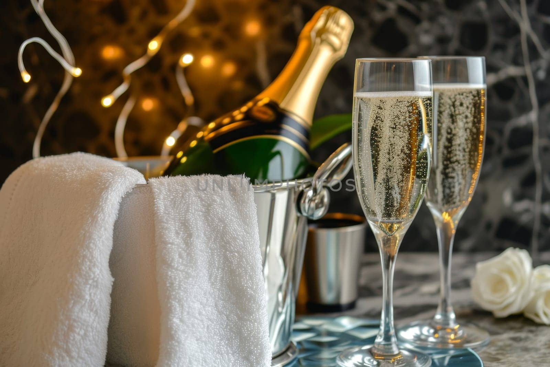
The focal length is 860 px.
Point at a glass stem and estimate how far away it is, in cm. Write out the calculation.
Pixel: (386, 317)
Edges: (386, 354), (389, 236)
Span in the image = √((389 − 386)² + (354 − 236)²) = 118 px
True span ≈ 8.3 cm
Depth = focal length × true span ÷ span in the image = 860 × 8.3 ÷ 118 = 60.5 cm
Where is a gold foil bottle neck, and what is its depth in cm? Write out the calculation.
Pixel: (310, 63)
Edges: (285, 109), (340, 9)
Span in the image = √((340 − 285)² + (109 − 9)²) = 114 px
True span ≈ 9.0 cm
Depth = focal length × true span ÷ span in the image = 860 × 9.0 ÷ 114 = 67.9 cm
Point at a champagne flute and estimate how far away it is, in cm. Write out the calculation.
Pixel: (452, 188)
Edges: (441, 346), (461, 58)
Span in the image = √((461 − 441)² + (346 − 58)²) = 289 px
True span ≈ 22.0 cm
Depth = focal length × true span ÷ span in the image = 860 × 22.0 ÷ 289 = 65.5 cm
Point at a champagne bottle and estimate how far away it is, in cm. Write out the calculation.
Pixel: (272, 113)
Edges: (189, 174), (352, 22)
Span in the image = √((352 − 189)² + (174 − 22)²) = 223 px
True span ≈ 17.3 cm
Depth = focal length × true span ÷ span in the image = 860 × 17.3 ÷ 223 = 66.7 cm
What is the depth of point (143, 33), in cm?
86.1
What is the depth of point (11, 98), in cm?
86.7
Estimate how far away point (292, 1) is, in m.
0.860
